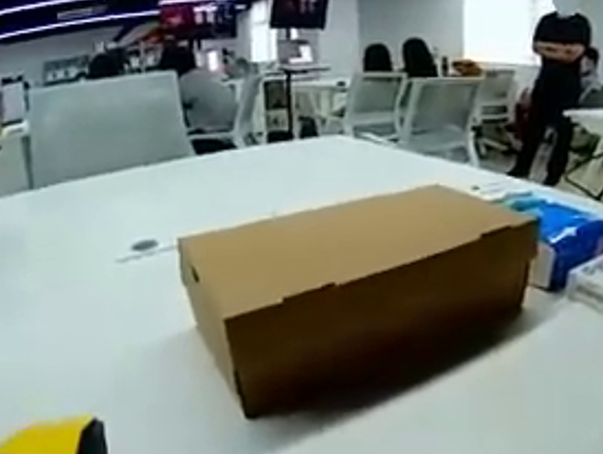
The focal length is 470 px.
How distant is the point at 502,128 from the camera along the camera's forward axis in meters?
4.354

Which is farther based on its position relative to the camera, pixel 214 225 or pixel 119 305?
pixel 214 225

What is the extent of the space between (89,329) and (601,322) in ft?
1.721

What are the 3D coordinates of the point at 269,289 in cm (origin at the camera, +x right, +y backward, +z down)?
(-2.2, -31.7, 4.3)

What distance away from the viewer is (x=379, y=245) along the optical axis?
369 mm

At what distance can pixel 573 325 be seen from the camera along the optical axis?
1.283 feet

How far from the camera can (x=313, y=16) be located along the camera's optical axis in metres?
3.708

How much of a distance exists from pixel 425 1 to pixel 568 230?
18.683 ft

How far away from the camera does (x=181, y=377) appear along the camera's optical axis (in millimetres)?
371

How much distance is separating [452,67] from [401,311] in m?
4.752

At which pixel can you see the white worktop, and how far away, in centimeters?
(60, 327), 44.8 centimeters

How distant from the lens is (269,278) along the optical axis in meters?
0.332

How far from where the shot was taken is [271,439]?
302 mm

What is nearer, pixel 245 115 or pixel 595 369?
pixel 595 369

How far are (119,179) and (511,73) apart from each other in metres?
4.286

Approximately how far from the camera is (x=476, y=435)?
0.284m

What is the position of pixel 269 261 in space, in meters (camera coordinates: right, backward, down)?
(-0.025, -0.357, 0.026)

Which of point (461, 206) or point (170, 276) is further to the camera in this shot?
point (170, 276)
